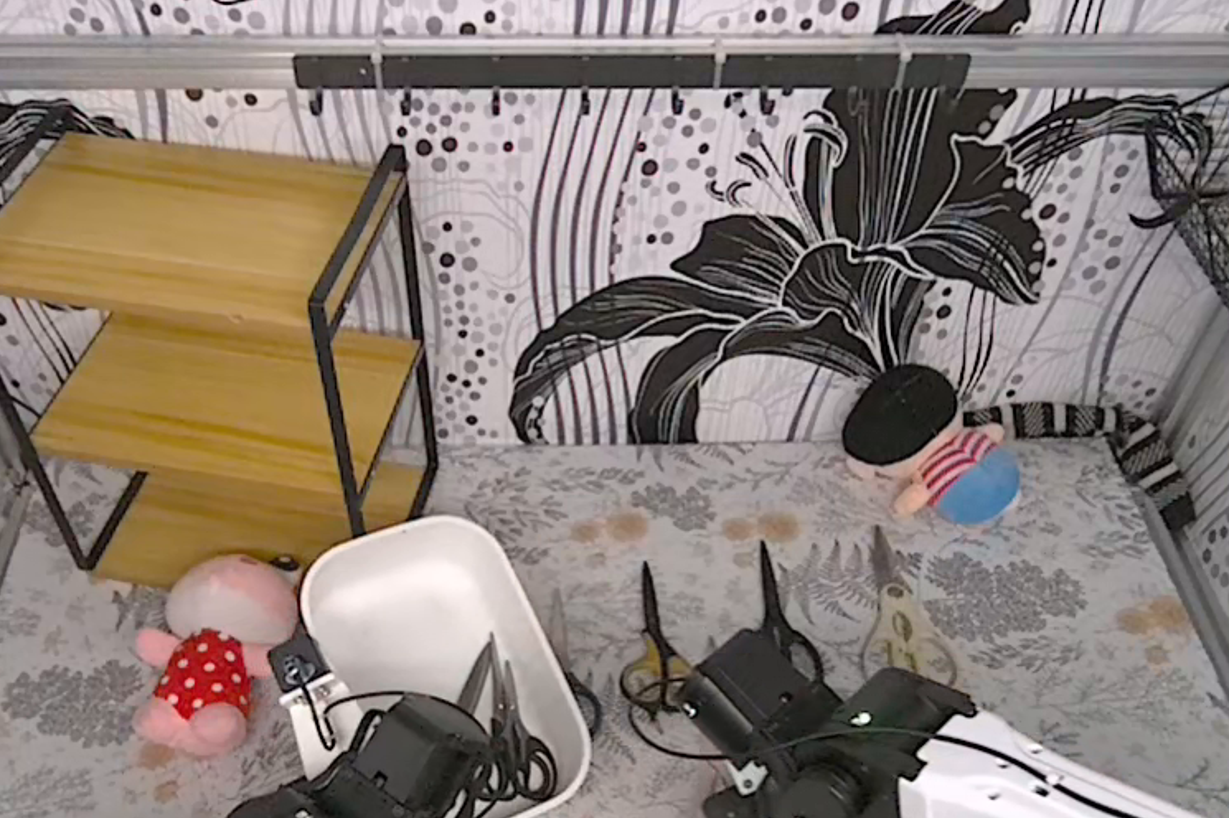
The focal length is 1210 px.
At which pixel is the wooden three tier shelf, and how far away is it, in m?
(188, 357), 1.068 m
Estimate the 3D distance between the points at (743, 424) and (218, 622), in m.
0.58
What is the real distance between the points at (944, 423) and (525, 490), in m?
0.41
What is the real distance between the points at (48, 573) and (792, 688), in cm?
76.5
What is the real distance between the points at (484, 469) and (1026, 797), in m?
0.77
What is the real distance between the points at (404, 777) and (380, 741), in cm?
2.6
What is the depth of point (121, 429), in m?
1.00
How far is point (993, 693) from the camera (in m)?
1.05
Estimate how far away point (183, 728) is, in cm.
97.3
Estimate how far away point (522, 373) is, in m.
1.22
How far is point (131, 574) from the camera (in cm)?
112.0
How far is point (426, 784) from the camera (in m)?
0.67
